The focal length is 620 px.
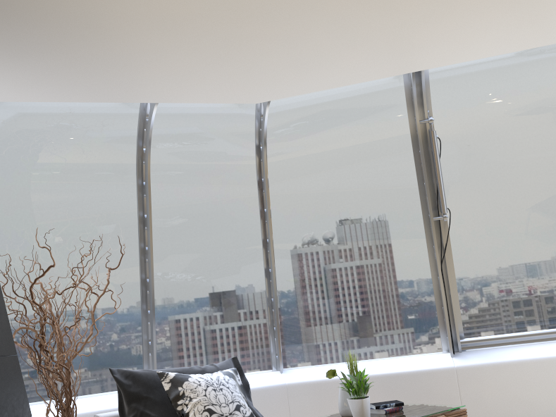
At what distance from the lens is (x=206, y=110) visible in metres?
5.66

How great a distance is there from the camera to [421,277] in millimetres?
6021

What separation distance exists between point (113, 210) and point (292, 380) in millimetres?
2299

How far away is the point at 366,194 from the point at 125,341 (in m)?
2.68

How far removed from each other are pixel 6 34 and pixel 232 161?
2.82 meters

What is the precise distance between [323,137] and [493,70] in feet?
5.24

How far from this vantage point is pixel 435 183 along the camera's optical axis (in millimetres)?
5677

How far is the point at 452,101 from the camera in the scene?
5.71 m

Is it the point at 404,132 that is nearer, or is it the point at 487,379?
the point at 487,379

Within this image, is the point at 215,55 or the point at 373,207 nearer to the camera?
the point at 215,55

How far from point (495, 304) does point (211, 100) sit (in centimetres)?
331

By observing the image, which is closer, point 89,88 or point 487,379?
point 89,88

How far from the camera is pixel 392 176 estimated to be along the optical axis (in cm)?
596

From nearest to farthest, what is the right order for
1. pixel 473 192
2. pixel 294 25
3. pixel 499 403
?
pixel 294 25 → pixel 499 403 → pixel 473 192

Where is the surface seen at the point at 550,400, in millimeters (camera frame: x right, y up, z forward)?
(2327, -1639, 5326)

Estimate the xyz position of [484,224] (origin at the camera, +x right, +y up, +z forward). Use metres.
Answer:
(1.92, -0.15, 5.87)

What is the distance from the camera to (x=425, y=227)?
233 inches

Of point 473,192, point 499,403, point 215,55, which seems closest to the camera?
point 215,55

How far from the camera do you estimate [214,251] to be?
6.04 meters

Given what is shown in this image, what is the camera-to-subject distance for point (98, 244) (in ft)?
18.5

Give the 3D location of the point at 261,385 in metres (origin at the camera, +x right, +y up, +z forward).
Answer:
(-0.16, -1.65, 5.76)

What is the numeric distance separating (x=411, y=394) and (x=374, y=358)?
0.68 meters

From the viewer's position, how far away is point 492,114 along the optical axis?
5726 mm
